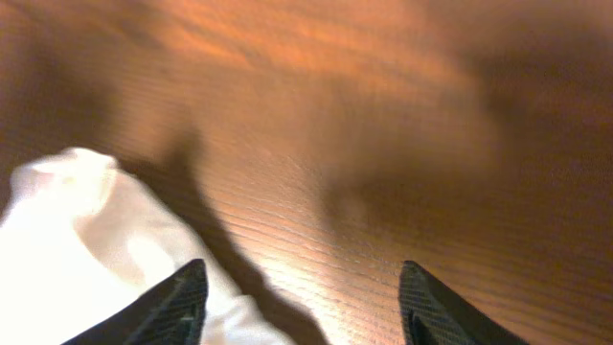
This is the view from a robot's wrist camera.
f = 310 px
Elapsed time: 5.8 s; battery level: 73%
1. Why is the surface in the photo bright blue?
The surface is brown rather than bright blue.
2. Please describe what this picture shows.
The picture shows a blurry close view of a brown, wood-like surface with a crumpled white item at the lower left and two dark gripper tips at the bottom edge.
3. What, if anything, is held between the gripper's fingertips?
Nothing is visibly held between the gripper's fingertips.
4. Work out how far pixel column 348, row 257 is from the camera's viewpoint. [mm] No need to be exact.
Looking through the camera, pixel column 348, row 257 is about 157mm away.
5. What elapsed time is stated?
The stated elapsed time is 5.8 s.
